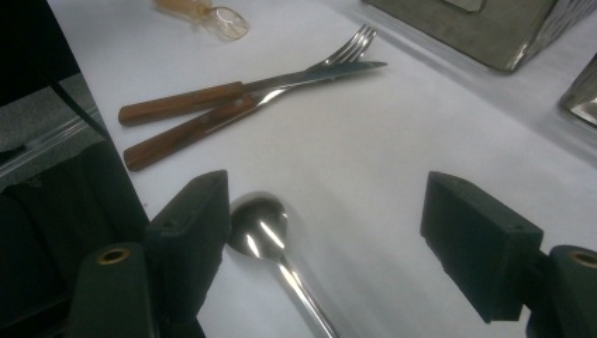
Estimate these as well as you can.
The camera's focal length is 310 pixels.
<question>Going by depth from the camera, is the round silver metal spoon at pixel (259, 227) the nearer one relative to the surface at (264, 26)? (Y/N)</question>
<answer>Y.</answer>
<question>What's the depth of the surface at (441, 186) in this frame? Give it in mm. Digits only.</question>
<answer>88</answer>
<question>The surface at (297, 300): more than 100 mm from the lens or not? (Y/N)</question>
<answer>Y.</answer>
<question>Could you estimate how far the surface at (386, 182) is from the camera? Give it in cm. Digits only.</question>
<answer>18.1</answer>
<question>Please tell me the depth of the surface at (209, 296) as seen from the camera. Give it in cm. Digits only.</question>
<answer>16.1</answer>
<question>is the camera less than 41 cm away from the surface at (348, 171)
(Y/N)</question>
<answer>Y.</answer>
